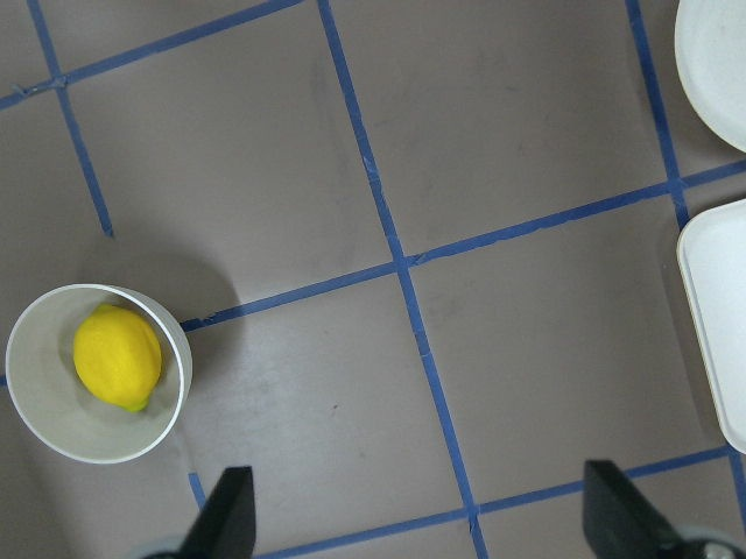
How far forward of the tool tip is the lemon, along the tool axis in mm? 277
The gripper needs to line up with the bowl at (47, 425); what side-to-side move does that take in mm? left by 287
Side of the lemon with respect to the end effector: left or right? left
Can you tell how far the bowl is from the camera in mm? 452
